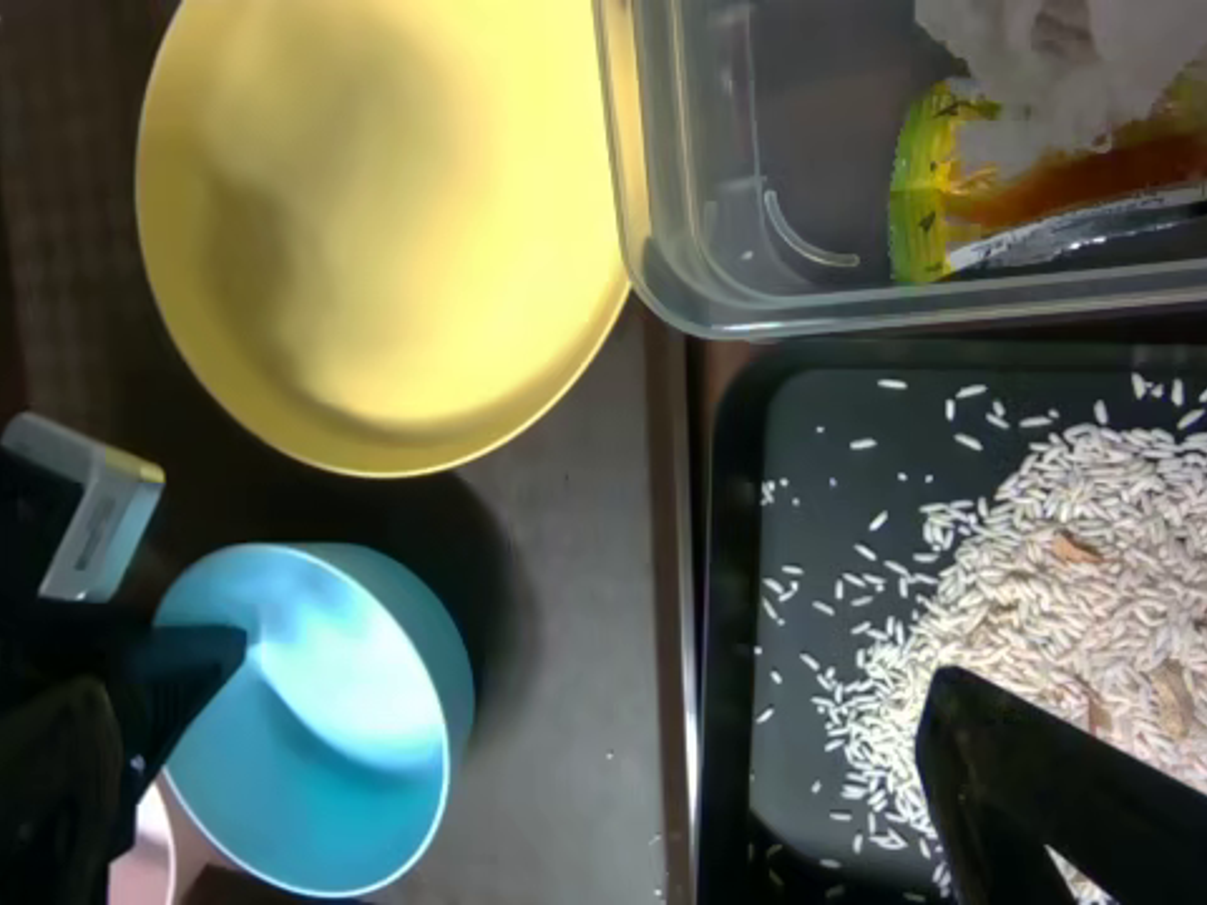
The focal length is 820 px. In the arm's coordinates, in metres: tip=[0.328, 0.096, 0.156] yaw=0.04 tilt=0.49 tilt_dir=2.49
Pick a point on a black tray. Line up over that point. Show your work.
Black tray: at (768, 830)
Where the gripper would land: (709, 505)
Offset right in the picture ~ 0.021 m
Offset up in the picture ~ -0.104 m
Picture right, in the arm's axes = (cos(yaw), sin(yaw)) = (cos(0.04), sin(0.04)) = (0.999, 0.040)
Picture up, in the arm's axes = (-sin(yaw), cos(yaw)) = (-0.040, 0.999)
Move = offset right * picture right + offset up * picture up = 0.021 * (0.999, 0.040) + (-0.104) * (-0.040, 0.999) = (0.025, -0.103) m
Goal = tip + move = (0.328, 0.096) + (0.025, -0.103) = (0.353, -0.007) m
Length of the move = sqrt(0.025**2 + (-0.103)**2) = 0.106 m
Lined up before the move (within 0.02 m)? 0.106 >= 0.02, so no
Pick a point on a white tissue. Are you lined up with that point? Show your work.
White tissue: at (1074, 61)
Where the gripper would land: (709, 505)
Offset right in the picture ~ 0.075 m
Offset up in the picture ~ 0.103 m
Picture right, in the arm's axes = (cos(yaw), sin(yaw)) = (cos(0.04), sin(0.04)) = (0.999, 0.040)
Picture up, in the arm's axes = (-sin(yaw), cos(yaw)) = (-0.040, 0.999)
Move = offset right * picture right + offset up * picture up = 0.075 * (0.999, 0.040) + 0.103 * (-0.040, 0.999) = (0.071, 0.106) m
Goal = tip + move = (0.328, 0.096) + (0.071, 0.106) = (0.399, 0.202) m
Length of the move = sqrt(0.071**2 + 0.106**2) = 0.128 m
Lined up (within 0.02 m)? 0.128 >= 0.02, so no
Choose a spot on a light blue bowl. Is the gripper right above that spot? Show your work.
Light blue bowl: at (320, 750)
Where the gripper would land: (709, 505)
Offset right in the picture ~ -0.141 m
Offset up in the picture ~ -0.106 m
Picture right, in the arm's axes = (cos(yaw), sin(yaw)) = (cos(0.04), sin(0.04)) = (0.999, 0.040)
Picture up, in the arm's axes = (-sin(yaw), cos(yaw)) = (-0.040, 0.999)
Move = offset right * picture right + offset up * picture up = -0.141 * (0.999, 0.040) + (-0.106) * (-0.040, 0.999) = (-0.137, -0.112) m
Goal = tip + move = (0.328, 0.096) + (-0.137, -0.112) = (0.191, -0.016) m
Length of the move = sqrt((-0.137)**2 + (-0.112)**2) = 0.177 m
Lined up (within 0.02 m)? 0.177 >= 0.02, so no
